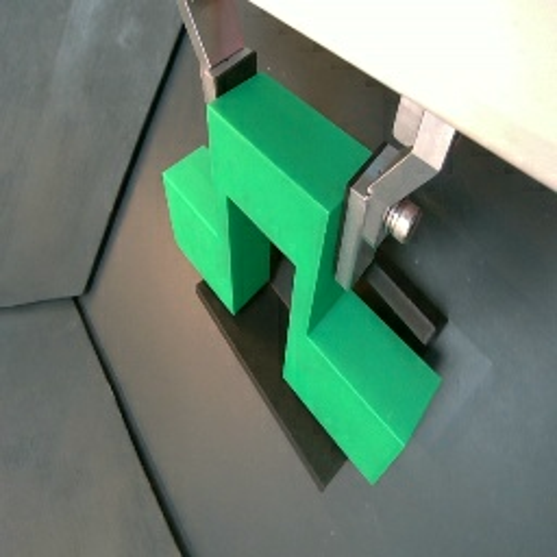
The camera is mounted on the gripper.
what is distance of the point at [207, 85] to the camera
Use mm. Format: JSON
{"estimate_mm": 141}
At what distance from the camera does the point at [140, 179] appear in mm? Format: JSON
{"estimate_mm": 319}
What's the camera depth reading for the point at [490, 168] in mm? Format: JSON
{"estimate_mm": 166}
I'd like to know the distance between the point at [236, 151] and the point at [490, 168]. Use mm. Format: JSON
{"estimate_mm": 127}
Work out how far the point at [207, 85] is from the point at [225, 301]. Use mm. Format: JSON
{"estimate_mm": 97}
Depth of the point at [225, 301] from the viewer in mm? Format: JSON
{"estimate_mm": 207}
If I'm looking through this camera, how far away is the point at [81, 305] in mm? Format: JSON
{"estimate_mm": 371}
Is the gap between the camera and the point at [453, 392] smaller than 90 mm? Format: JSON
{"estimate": false}
